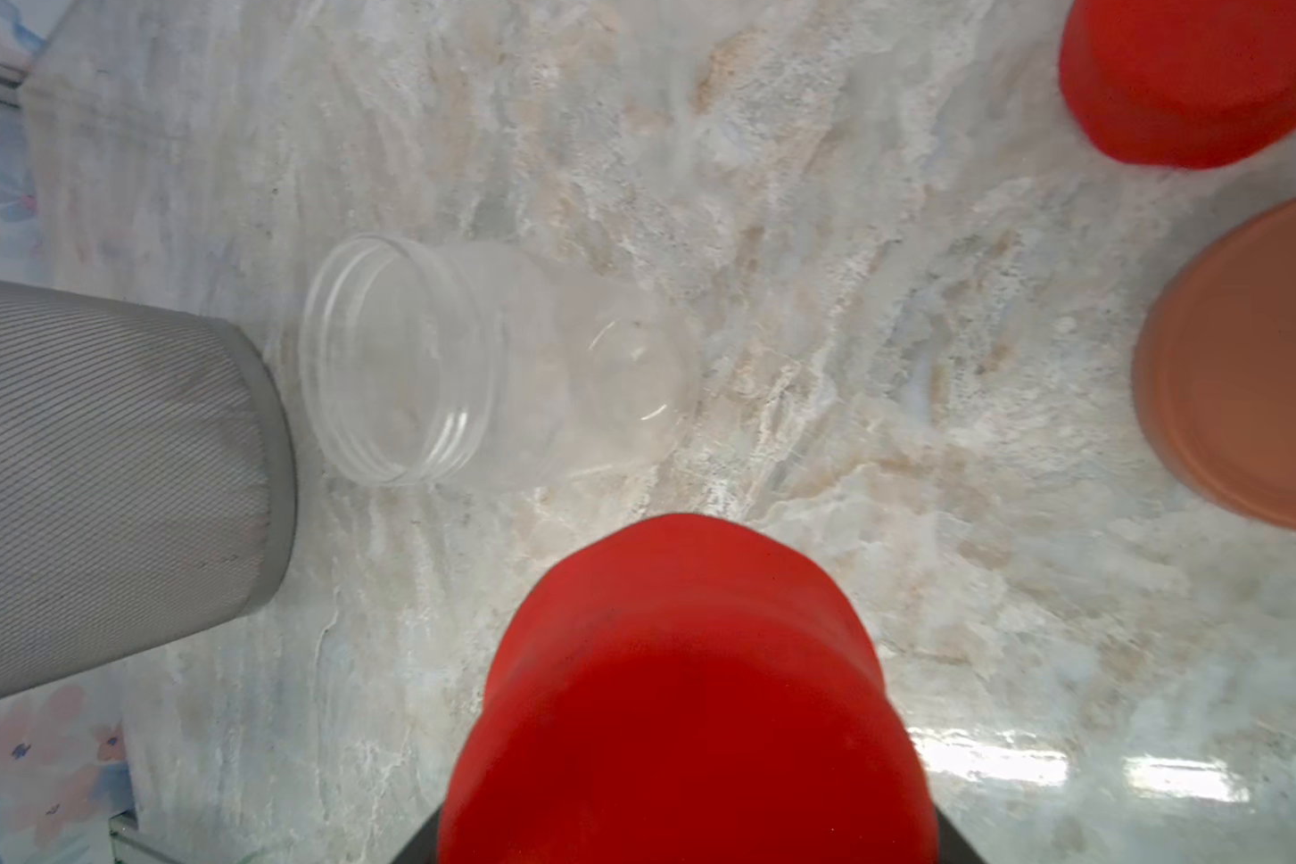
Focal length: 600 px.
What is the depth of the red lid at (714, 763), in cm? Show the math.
Real size ≈ 5.9 cm
Opposite edges: (457, 763), (920, 763)
Size in the image = 920 − 457 = 463 px
Depth = focal length × real size / size in the image = 600 × 5.9 / 463 = 7.6 cm
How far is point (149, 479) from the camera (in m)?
0.34
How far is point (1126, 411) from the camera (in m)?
0.18
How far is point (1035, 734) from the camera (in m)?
0.20
